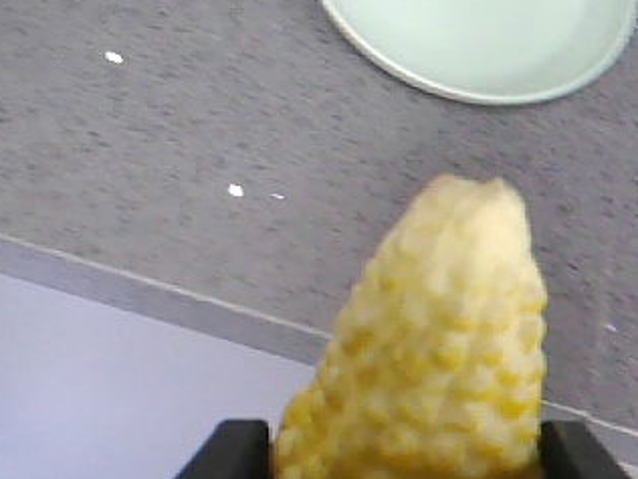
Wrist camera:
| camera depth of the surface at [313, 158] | 20 inches. |
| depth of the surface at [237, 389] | 22 inches. |
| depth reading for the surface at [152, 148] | 19 inches. |
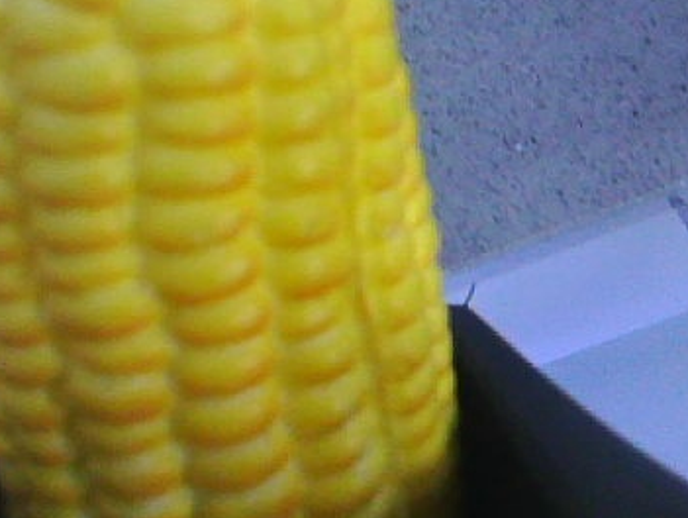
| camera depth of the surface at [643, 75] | 17 inches. |
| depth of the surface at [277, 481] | 4 inches. |
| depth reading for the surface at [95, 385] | 3 inches. |
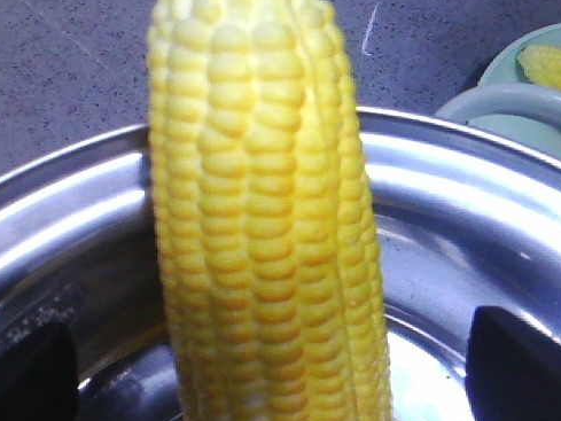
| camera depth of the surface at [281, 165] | 4 inches. |
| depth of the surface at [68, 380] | 4 inches. |
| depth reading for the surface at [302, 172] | 4 inches. |
